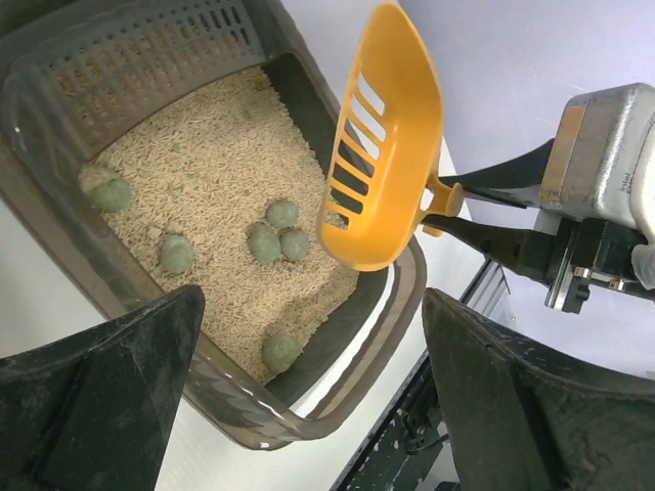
Tell me the distance from the viewpoint to pixel [226, 327]. Give it in millimeters. A rough figure will do. Digits only. 346
Does the camera see pixel [226, 168] from a shorter distance than pixel [131, 393]? No
Would you say pixel [584, 385] or pixel [201, 359] is farther from the camera? pixel [201, 359]
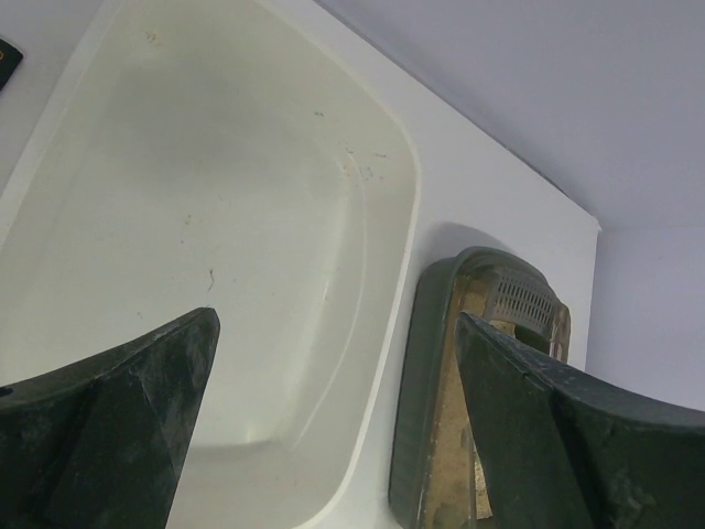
Tell me the distance from the viewpoint to pixel [82, 430]. Give it in millimeters. A rough figure will do. Digits only. 73
Does the camera see pixel [474, 109] from a shorter distance than pixel [587, 62]? No
Would you say pixel [336, 177] or pixel [418, 299] is farther from the camera? pixel [418, 299]
